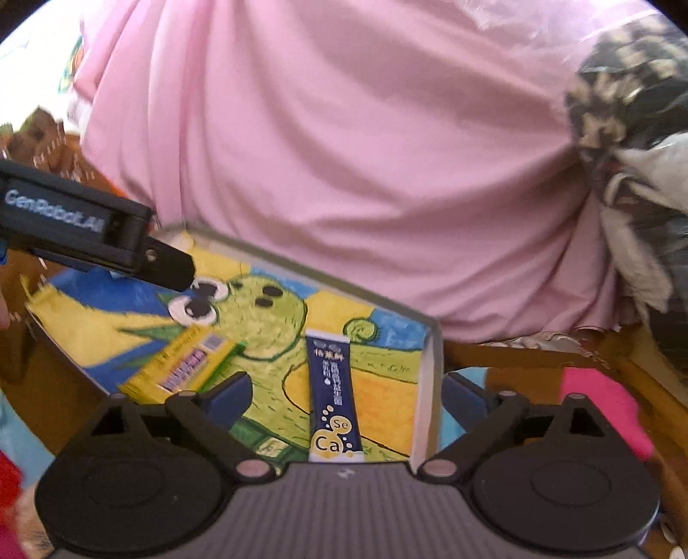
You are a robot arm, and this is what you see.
Prompt: between the spot at (521, 78) and the spot at (557, 230) which is further from camera
Answer in JSON.
Response: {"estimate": "spot at (557, 230)"}

Prompt: Give me the direct distance from the spot at (521, 78) to the spot at (572, 331). Report lengths in centimetres. Answer in JSON.
Response: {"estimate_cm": 32.7}

Prompt: What's the distance to the spot at (572, 331) from the camera position in centimetres? Answer in JSON.
Response: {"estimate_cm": 33.0}

Prompt: how far past the spot at (344, 500) is the spot at (340, 431), depth-wise
Report lengths in centimetres. Answer in JSON.
Response: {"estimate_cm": 16.2}

